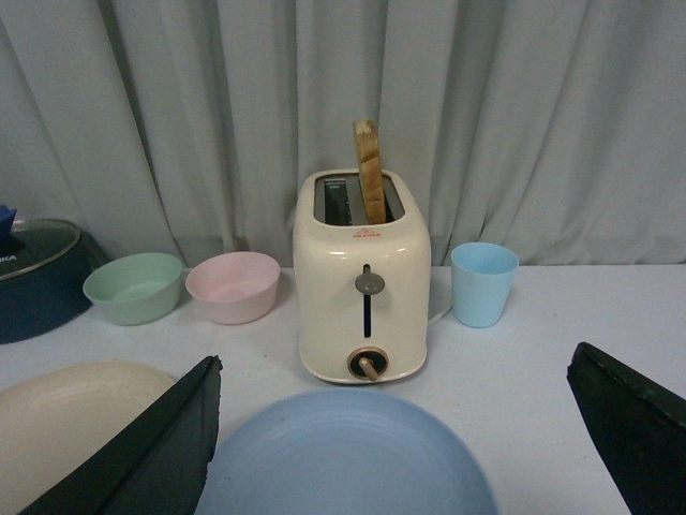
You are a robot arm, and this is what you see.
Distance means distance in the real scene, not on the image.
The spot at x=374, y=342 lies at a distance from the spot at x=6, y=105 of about 50.7 cm.
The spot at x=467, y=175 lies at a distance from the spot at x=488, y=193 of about 3.8 cm.
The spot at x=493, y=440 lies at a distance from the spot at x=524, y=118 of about 34.8 cm.
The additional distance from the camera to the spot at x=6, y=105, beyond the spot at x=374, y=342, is 10.3 cm.
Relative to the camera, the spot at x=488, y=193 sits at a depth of 54.1 cm.
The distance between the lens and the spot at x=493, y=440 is 37.7 cm.
